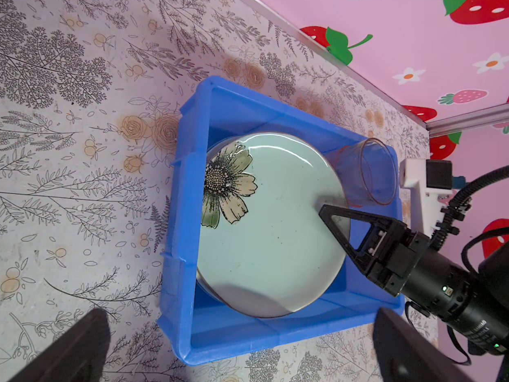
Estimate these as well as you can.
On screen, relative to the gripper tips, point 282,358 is lower.
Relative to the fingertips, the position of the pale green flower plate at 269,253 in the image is higher.
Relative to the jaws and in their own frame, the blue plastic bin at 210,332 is 3 cm to the left, 17 cm down and 11 cm forward.
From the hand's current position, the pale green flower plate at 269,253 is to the right.
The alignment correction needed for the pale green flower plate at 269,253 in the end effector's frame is 3 cm to the right and 15 cm down.
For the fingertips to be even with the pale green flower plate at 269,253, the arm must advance 19 cm.
